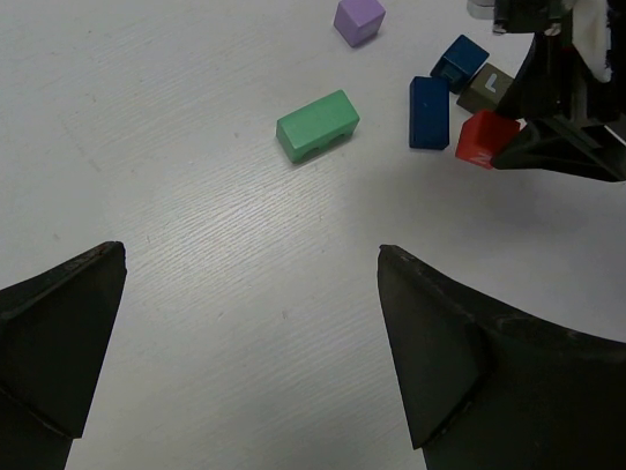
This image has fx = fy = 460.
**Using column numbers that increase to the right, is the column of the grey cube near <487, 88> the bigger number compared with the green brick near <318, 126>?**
Yes

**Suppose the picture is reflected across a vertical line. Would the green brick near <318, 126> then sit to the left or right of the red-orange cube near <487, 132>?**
Right

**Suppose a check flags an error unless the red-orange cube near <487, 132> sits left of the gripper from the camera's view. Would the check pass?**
No

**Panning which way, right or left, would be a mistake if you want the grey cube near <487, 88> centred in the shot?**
Left

